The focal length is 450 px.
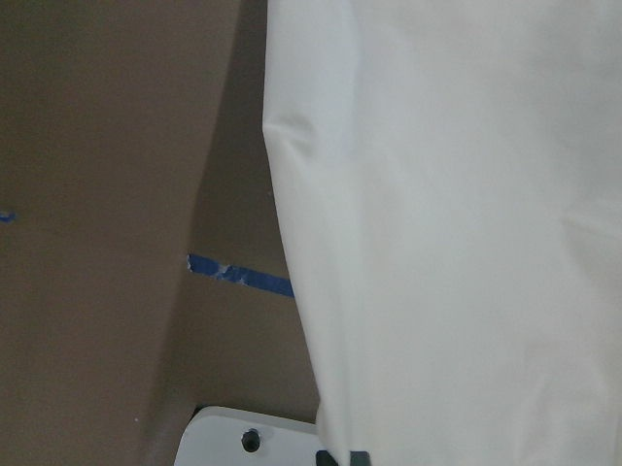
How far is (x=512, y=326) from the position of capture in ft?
0.910

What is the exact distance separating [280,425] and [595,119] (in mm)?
279

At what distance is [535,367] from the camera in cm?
27.8

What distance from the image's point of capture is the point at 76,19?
251mm

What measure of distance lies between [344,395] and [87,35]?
0.235 metres

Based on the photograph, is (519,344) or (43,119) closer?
(43,119)

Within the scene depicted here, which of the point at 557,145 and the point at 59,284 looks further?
the point at 557,145

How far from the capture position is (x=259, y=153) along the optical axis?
27.0 cm

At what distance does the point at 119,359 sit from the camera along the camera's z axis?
0.267 meters

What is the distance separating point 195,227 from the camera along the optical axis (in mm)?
268

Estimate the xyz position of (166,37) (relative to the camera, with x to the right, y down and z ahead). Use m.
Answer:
(-0.083, -0.113, 0.258)

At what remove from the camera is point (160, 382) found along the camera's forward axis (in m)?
0.272

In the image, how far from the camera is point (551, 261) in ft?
0.924

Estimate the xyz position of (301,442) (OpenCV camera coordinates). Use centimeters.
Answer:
(-0.6, 12.5, 27.3)

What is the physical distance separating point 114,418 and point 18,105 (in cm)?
18.9

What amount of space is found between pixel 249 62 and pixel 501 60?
0.156 metres

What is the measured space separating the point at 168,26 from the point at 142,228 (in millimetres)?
117

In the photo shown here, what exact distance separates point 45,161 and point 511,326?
0.953 feet

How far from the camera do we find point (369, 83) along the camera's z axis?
26.3cm

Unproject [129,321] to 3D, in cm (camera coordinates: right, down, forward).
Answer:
(-10.7, 5.1, 26.7)

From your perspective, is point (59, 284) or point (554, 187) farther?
point (554, 187)
